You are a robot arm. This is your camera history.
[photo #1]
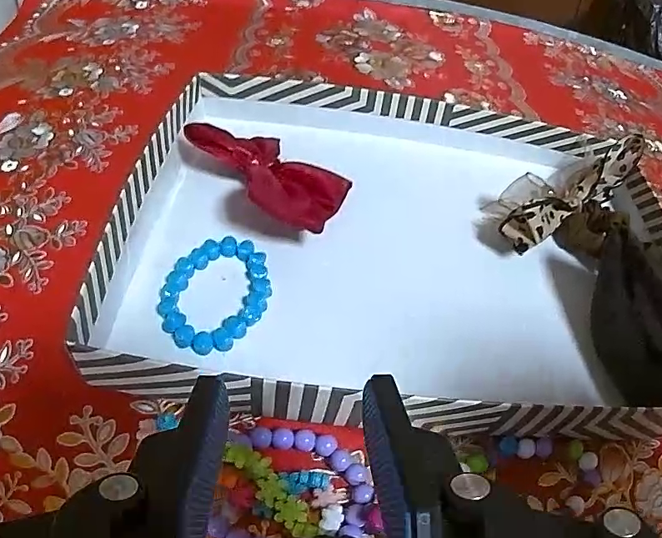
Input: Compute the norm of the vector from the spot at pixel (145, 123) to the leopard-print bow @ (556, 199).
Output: Going straight from the spot at pixel (145, 123) to the leopard-print bow @ (556, 199) covers 29.0 cm.
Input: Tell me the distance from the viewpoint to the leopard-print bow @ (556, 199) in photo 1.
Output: The leopard-print bow @ (556, 199) in photo 1 has a depth from the camera of 29.5 cm.
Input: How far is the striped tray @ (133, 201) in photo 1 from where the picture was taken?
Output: In camera coordinates, the striped tray @ (133, 201) in photo 1 has a depth of 25.4 cm.
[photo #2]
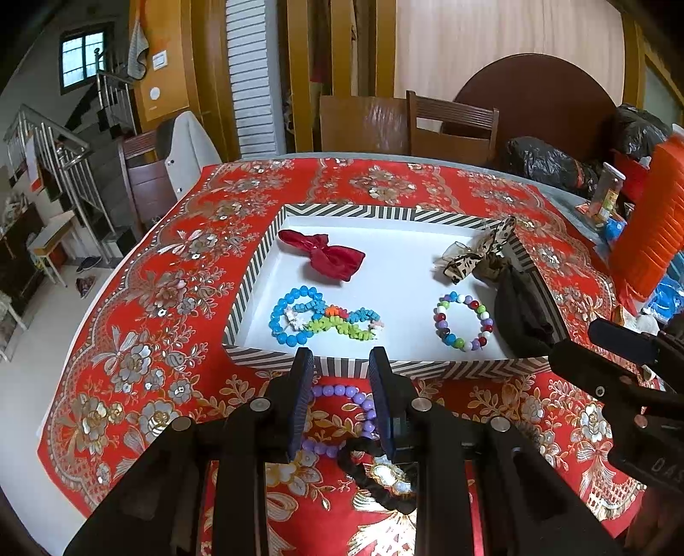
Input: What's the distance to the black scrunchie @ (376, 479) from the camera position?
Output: Looking through the camera, the black scrunchie @ (376, 479) is about 15.4 cm away.
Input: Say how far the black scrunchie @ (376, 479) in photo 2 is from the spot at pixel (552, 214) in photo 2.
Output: From the black scrunchie @ (376, 479) in photo 2 to the spot at pixel (552, 214) in photo 2 it is 62.5 cm.
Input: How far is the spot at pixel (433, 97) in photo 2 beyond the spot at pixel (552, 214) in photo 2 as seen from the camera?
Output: The distance from the camera to the spot at pixel (433, 97) in photo 2 minus the distance to the spot at pixel (552, 214) in photo 2 comes out to 46.9 cm.
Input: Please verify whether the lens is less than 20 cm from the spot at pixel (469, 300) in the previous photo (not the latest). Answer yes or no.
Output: no
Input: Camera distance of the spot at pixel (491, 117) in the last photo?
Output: The depth of the spot at pixel (491, 117) in the last photo is 75.9 cm.
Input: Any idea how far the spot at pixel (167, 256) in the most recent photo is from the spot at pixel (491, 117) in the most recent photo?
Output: The vector from the spot at pixel (167, 256) in the most recent photo to the spot at pixel (491, 117) in the most recent photo has a length of 114.4 cm.
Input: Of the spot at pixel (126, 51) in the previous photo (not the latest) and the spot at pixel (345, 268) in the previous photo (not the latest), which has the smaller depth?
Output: Out of the spot at pixel (126, 51) in the previous photo (not the latest) and the spot at pixel (345, 268) in the previous photo (not the latest), closest to the camera is the spot at pixel (345, 268) in the previous photo (not the latest).
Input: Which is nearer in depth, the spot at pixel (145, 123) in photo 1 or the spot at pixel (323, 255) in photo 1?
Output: When the spot at pixel (145, 123) in photo 1 and the spot at pixel (323, 255) in photo 1 are compared by distance to the camera, the closer is the spot at pixel (323, 255) in photo 1.
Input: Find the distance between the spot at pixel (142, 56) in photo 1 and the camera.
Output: Along the camera's viewing axis, the spot at pixel (142, 56) in photo 1 is 42.4 cm out.
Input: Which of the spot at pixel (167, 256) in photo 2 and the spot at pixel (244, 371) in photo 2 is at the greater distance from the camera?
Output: Of the spot at pixel (167, 256) in photo 2 and the spot at pixel (244, 371) in photo 2, the one with the larger depth is the spot at pixel (167, 256) in photo 2.
